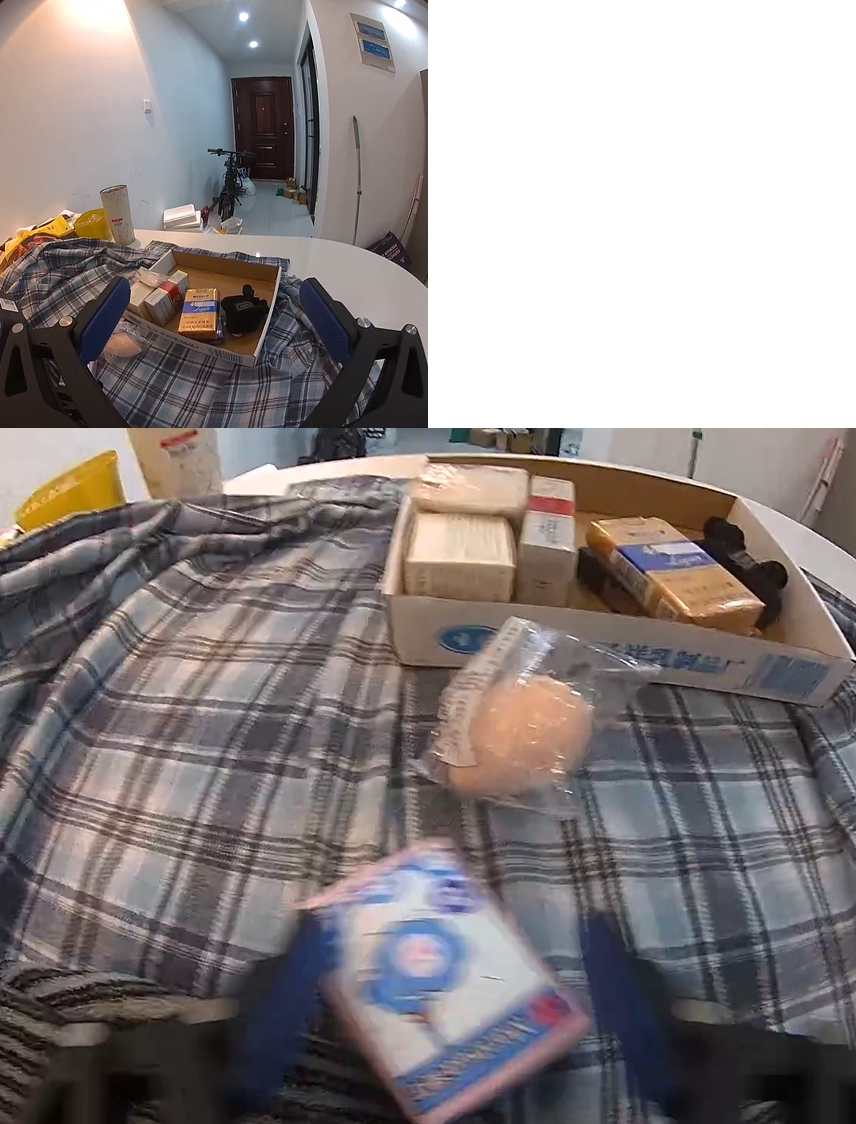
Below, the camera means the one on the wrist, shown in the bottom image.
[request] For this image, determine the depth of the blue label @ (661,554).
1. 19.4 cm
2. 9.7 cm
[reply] 1
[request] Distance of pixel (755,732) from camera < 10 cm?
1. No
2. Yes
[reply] 1
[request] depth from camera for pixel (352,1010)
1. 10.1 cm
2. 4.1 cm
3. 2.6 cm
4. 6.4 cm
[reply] 1
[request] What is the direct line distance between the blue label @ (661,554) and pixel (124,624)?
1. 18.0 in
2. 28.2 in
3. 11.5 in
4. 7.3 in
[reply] 3
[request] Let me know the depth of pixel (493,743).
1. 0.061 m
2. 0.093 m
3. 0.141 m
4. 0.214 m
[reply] 3
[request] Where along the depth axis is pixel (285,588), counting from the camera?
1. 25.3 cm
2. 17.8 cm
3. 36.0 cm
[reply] 1
